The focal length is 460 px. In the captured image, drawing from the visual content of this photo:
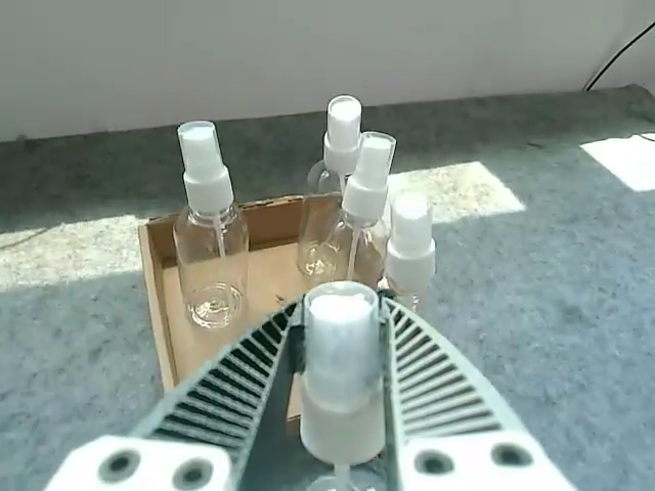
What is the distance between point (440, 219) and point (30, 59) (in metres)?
0.354

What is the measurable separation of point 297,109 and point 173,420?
1.407 ft

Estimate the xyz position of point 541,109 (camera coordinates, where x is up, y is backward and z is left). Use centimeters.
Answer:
(16.2, -55.8, -25.9)

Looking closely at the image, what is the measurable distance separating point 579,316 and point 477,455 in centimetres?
32.8

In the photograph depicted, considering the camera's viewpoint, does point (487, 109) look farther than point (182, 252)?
Yes

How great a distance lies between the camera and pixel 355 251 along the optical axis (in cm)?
26.0

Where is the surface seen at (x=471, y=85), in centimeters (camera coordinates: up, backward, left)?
(18.6, -54.2, -16.9)

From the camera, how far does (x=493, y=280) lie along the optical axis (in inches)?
14.36

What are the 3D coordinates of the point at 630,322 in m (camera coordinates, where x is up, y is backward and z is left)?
(-0.060, -0.356, -0.234)

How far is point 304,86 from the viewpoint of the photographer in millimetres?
462

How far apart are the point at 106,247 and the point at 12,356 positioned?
0.308ft

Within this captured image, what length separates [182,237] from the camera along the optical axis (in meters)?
0.246

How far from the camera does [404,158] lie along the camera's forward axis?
0.458m

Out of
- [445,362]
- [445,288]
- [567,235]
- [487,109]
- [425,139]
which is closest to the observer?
[445,362]

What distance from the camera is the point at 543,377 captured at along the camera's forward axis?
12.31 inches

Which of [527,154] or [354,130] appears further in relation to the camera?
[527,154]

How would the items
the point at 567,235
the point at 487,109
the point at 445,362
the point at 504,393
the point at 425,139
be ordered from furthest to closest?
the point at 487,109
the point at 425,139
the point at 567,235
the point at 504,393
the point at 445,362

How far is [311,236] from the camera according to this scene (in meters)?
0.306

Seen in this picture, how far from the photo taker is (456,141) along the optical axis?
49.0cm

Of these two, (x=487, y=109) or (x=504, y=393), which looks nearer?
(x=504, y=393)

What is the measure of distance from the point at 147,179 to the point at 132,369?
174 mm

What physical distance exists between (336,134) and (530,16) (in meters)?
0.381

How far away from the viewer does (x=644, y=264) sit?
401mm
